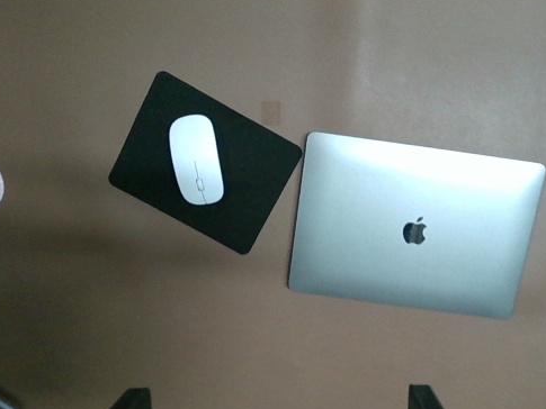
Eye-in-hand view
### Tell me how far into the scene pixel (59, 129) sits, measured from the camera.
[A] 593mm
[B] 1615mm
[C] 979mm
A

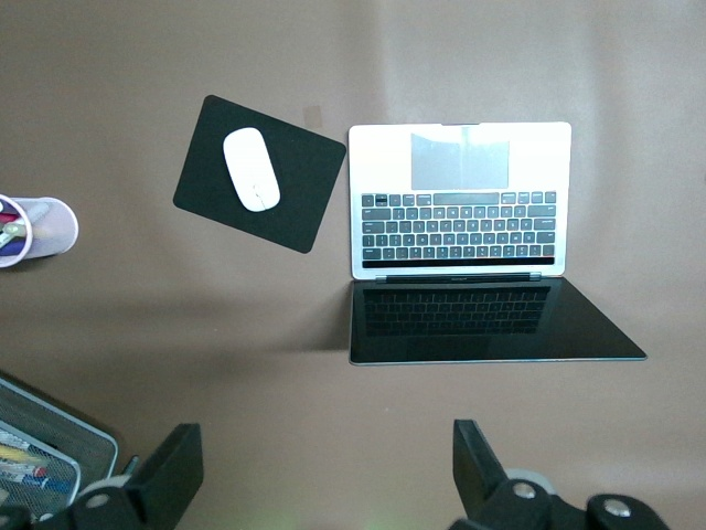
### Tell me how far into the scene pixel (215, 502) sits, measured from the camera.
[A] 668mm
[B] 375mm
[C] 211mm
A

